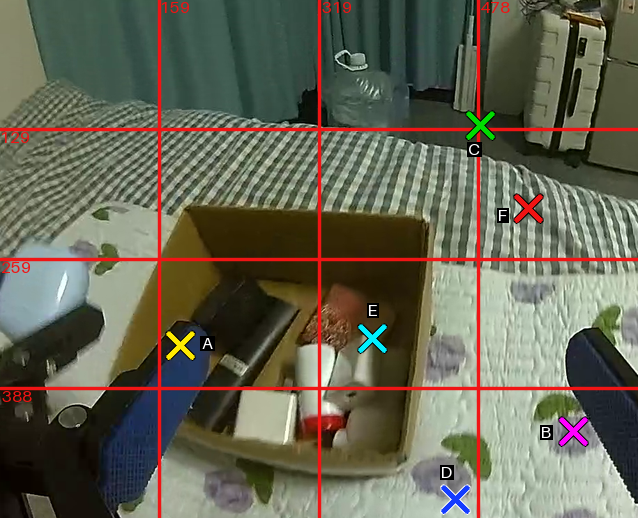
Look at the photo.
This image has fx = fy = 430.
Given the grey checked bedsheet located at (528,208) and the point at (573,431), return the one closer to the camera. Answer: point at (573,431)
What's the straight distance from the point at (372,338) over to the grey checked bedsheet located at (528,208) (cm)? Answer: 25.0
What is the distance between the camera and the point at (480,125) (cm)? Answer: 190.7
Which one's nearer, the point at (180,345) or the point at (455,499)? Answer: point at (180,345)
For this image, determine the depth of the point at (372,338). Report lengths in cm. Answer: 34.0
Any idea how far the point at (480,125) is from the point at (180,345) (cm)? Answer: 208.7
